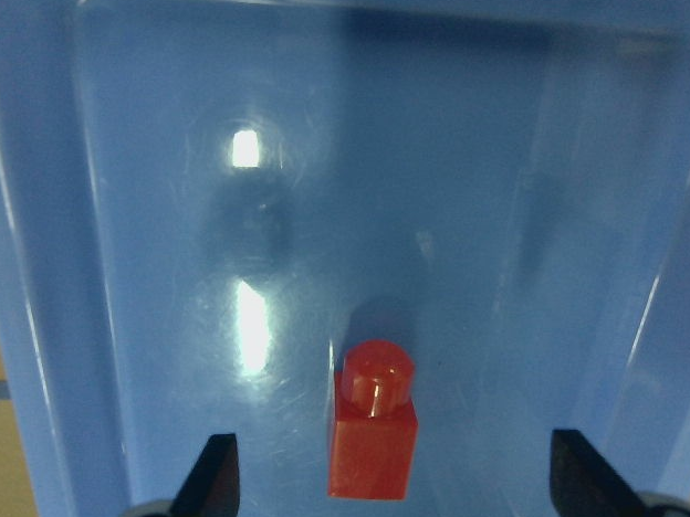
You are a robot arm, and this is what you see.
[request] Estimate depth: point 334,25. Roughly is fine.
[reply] Approximately 16 cm
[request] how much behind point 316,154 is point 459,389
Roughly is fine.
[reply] Approximately 4 cm
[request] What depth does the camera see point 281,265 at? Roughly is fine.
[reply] Approximately 19 cm
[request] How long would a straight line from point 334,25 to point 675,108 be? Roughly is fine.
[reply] Approximately 12 cm
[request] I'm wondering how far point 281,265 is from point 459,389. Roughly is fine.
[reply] Approximately 9 cm
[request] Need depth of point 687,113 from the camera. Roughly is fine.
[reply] Approximately 18 cm
